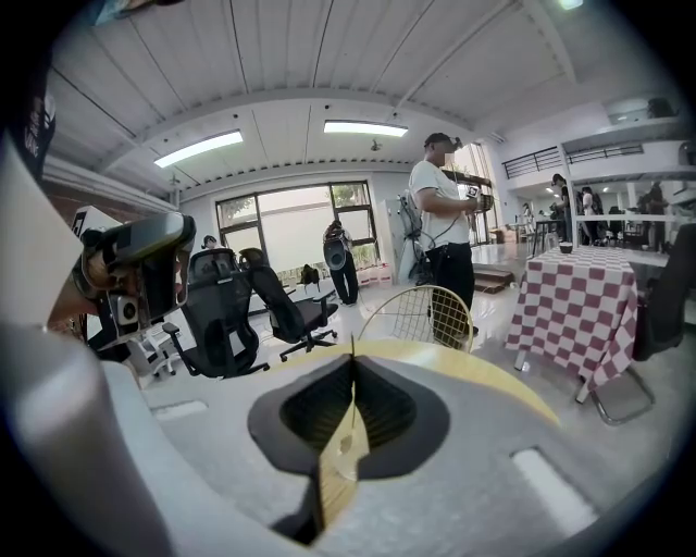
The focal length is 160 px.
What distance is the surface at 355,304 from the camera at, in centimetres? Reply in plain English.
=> Along the camera's viewing axis, the surface at 355,304 is 308 cm out.
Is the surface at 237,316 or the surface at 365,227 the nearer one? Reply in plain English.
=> Of the surface at 237,316 and the surface at 365,227, the camera is closer to the surface at 237,316.
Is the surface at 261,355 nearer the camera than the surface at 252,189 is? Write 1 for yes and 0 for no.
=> 1
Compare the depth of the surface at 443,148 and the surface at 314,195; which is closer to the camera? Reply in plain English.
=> Between the surface at 443,148 and the surface at 314,195, the one more in the foreground is the surface at 443,148.
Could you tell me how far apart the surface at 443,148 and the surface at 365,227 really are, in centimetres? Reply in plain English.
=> A string stretched from the surface at 443,148 to the surface at 365,227 would measure 333 cm.
